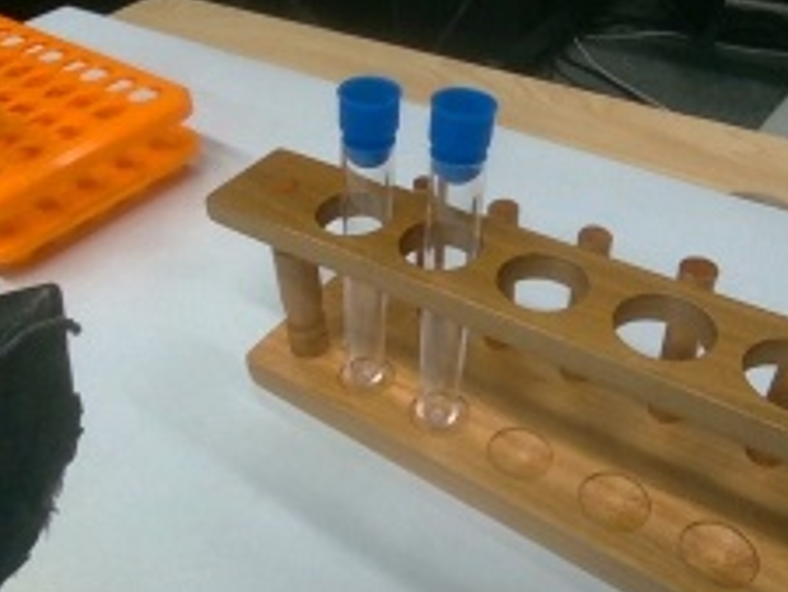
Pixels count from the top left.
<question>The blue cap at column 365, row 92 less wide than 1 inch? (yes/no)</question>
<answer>Yes</answer>
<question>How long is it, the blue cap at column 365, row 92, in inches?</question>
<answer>Approx. 0.9 inches</answer>
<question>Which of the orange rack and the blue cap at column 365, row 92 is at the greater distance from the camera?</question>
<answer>The orange rack</answer>
